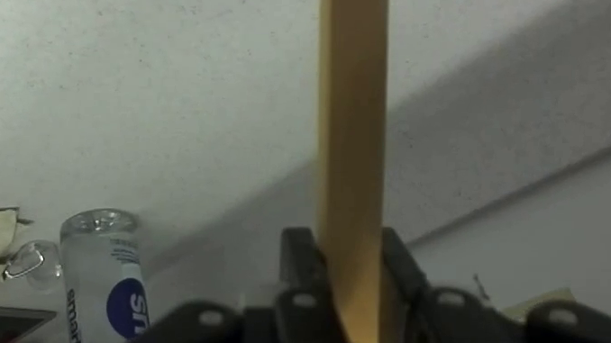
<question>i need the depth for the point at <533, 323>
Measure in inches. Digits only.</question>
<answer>5.0</answer>
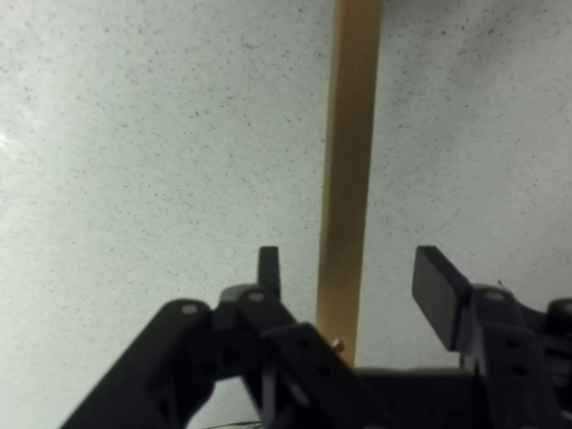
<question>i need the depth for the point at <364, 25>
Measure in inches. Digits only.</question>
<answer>5.1</answer>
